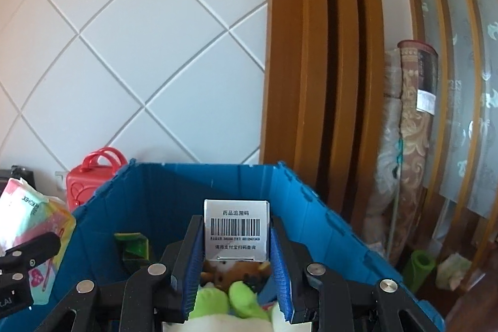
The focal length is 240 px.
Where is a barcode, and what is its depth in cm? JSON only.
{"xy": [220, 227], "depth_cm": 10.9}
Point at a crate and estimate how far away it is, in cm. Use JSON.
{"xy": [154, 200], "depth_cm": 62.7}
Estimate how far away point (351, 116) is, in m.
0.825
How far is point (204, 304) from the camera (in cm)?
22.2
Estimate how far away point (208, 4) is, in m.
0.783
